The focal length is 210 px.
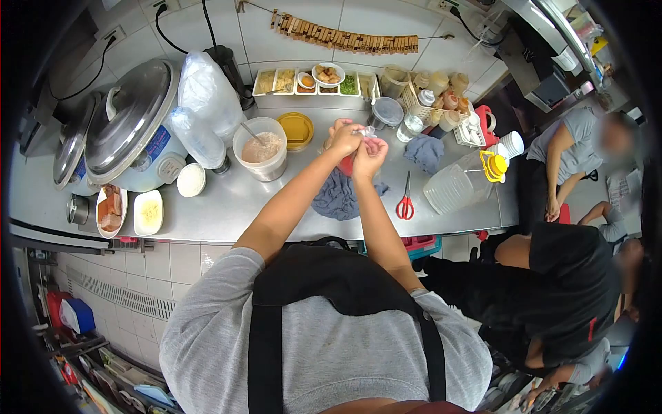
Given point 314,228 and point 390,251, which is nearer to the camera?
point 390,251

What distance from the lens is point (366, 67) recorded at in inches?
25.23

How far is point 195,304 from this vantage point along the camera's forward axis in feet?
0.531

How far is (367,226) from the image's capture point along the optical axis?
44.9cm

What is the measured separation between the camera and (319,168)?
1.376 feet

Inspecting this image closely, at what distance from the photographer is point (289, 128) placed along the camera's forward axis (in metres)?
0.654

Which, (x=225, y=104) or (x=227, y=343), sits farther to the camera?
(x=225, y=104)

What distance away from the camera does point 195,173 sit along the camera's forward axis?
52.3cm

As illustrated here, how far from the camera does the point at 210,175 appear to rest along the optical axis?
1.979 feet

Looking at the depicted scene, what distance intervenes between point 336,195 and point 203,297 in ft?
1.618

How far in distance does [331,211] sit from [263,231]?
0.971ft

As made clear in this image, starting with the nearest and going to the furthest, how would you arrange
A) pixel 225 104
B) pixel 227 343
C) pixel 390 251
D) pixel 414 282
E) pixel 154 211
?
1. pixel 227 343
2. pixel 414 282
3. pixel 390 251
4. pixel 225 104
5. pixel 154 211

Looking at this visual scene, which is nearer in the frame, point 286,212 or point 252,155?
point 286,212

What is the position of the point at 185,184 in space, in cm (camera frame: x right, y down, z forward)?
(-45.3, -6.8, 52.3)

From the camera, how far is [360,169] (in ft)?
1.564

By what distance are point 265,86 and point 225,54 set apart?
19.1 cm

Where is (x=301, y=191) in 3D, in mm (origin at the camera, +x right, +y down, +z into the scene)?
(-62, -29, 393)

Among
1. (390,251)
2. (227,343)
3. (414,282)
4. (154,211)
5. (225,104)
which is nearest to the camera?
(227,343)

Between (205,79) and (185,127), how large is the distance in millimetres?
124

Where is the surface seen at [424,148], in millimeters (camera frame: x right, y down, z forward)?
(321, -211, 699)

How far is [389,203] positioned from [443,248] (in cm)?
113.1

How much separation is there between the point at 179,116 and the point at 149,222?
43.6cm

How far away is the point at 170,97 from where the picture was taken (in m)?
0.371
